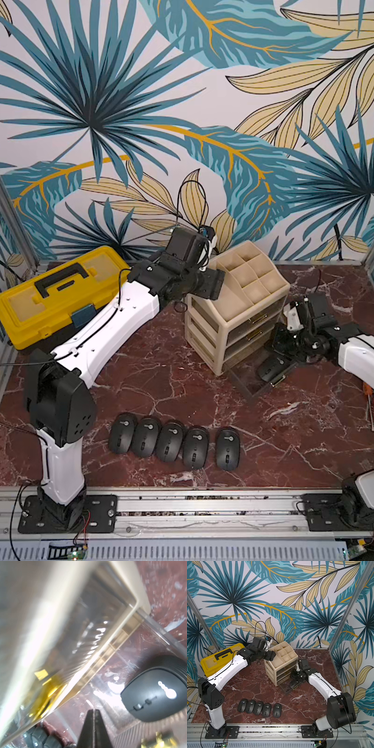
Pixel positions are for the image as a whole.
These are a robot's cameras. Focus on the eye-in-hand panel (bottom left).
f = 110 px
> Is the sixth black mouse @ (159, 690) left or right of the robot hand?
right
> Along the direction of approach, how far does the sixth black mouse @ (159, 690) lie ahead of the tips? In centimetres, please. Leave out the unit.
3.2
